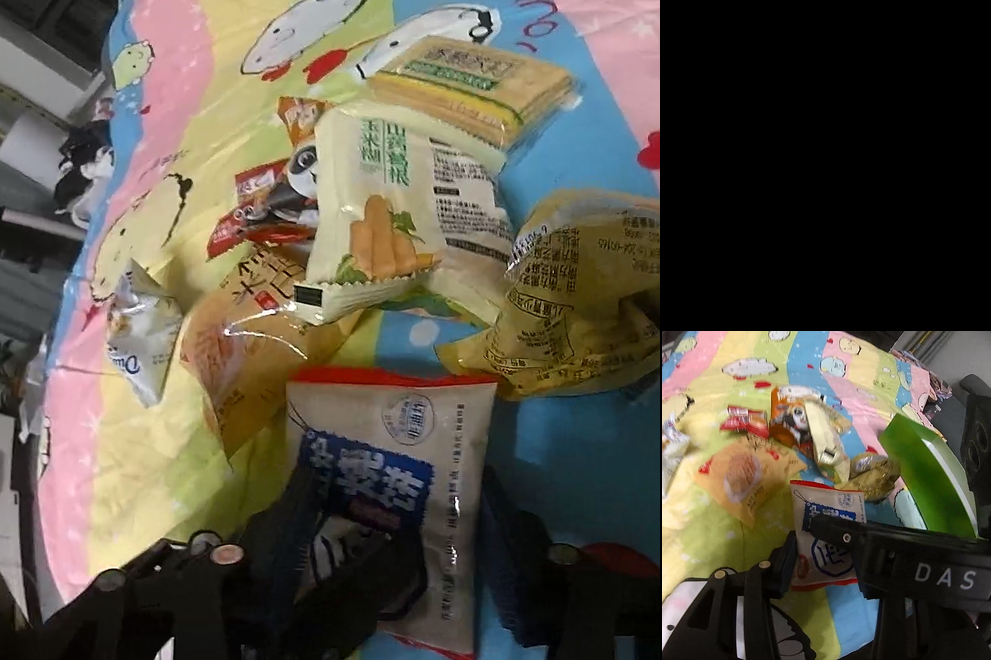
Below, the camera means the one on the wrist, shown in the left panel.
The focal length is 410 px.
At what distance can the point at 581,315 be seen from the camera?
7.8 cm

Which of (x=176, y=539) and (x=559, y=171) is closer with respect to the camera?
(x=559, y=171)

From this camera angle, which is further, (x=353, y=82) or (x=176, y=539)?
(x=353, y=82)

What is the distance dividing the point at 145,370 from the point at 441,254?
194 mm

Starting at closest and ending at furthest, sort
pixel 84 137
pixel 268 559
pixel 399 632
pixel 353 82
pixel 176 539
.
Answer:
pixel 268 559 < pixel 399 632 < pixel 176 539 < pixel 353 82 < pixel 84 137

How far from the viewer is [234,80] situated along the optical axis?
1.228ft

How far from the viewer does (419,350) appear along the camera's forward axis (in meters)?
0.142

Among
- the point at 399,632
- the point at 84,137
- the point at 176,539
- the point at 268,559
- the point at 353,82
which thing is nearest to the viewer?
the point at 268,559

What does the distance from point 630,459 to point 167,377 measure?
0.786 ft

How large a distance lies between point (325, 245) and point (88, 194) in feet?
2.152

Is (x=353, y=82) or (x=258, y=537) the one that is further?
(x=353, y=82)

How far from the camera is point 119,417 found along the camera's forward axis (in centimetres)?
25.9

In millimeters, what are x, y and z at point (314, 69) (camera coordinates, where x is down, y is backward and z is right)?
(-212, -283, -20)

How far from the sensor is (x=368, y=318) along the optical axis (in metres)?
0.161

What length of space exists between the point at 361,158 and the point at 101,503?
0.270m

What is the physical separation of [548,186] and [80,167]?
0.698 meters

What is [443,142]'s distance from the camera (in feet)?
0.437

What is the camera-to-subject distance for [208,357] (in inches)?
6.32

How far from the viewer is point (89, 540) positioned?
0.771 ft

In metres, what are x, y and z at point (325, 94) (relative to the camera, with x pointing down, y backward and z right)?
(-0.166, -0.254, -0.009)

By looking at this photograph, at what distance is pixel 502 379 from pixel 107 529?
26.3cm

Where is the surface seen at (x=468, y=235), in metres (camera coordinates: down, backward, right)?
(-0.029, -0.117, 0.041)

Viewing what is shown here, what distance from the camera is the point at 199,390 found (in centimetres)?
21.3
